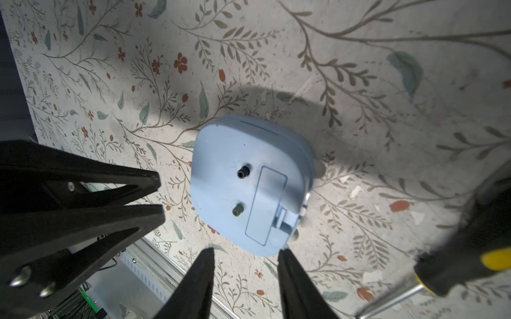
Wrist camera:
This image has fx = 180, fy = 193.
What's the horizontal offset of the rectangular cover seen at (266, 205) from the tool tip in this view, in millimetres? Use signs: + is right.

12

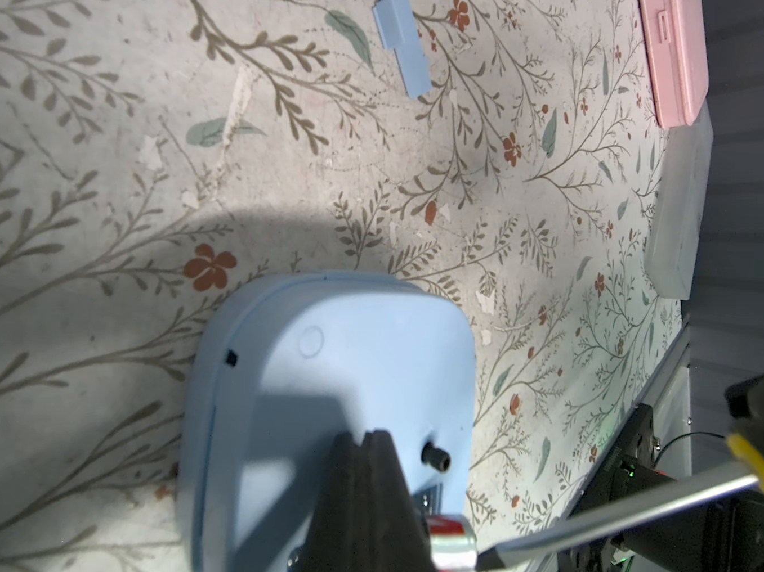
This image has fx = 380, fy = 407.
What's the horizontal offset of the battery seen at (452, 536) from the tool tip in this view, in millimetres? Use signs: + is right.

25

